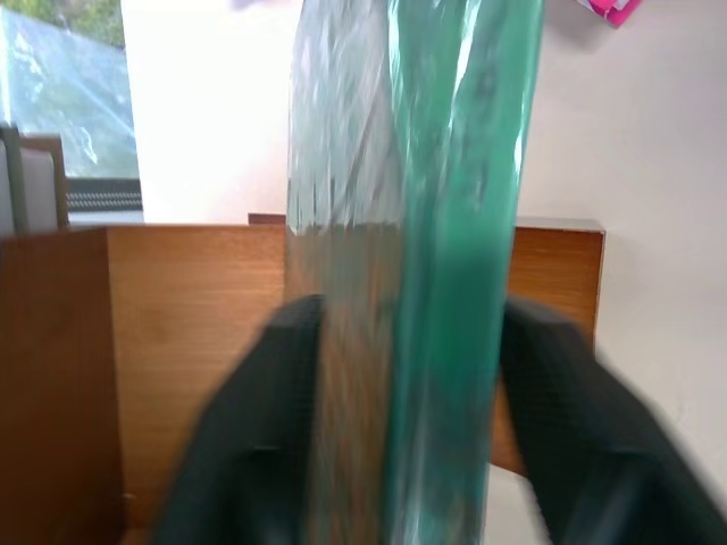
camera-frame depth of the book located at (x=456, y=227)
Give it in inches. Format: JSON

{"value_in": 2.6}

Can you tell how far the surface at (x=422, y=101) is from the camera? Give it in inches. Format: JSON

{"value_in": 2.7}

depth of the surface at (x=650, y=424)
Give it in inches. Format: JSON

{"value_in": 2.5}

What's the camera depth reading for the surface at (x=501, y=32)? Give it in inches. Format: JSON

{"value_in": 2.6}

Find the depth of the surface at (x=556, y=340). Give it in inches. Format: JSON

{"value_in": 3.0}

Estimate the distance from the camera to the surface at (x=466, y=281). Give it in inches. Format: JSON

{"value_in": 2.7}

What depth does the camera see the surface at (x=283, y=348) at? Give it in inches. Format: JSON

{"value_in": 3.0}

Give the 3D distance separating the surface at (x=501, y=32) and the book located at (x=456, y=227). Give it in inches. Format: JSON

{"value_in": 1.2}

